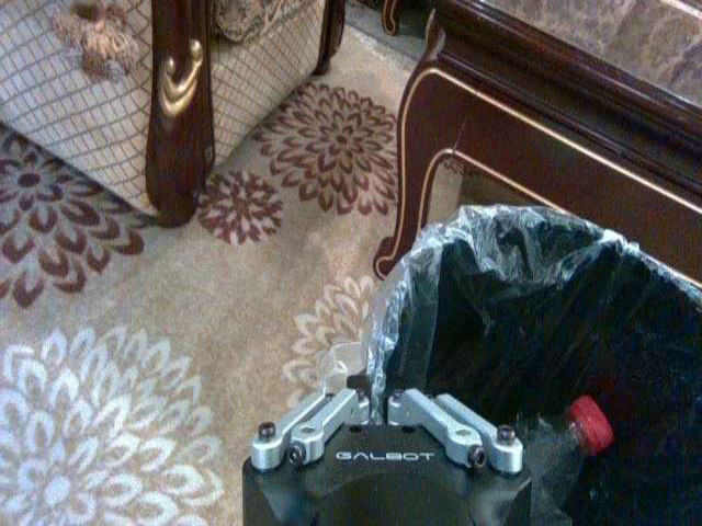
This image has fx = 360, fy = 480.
Weighing the spot at x=182, y=267 against the spot at x=252, y=157 for camera distance, the nearer is the spot at x=182, y=267.
Weighing the spot at x=287, y=178 against the spot at x=409, y=123 for camera distance, the nearer is the spot at x=409, y=123.
Weighing the spot at x=85, y=270 against the spot at x=483, y=88 for camera distance, the nearer is the spot at x=483, y=88.
The straight-line distance between the spot at x=483, y=88 and the spot at x=182, y=267 is 26.1 in.
From the viewpoint of this photo, the spot at x=541, y=136 is 24.0 in away.
The estimated distance from the spot at x=252, y=157 to the spot at x=541, y=136 is 29.6 in.
A string stretched from the spot at x=287, y=178 to the spot at x=409, y=123 would measure 17.6 in.
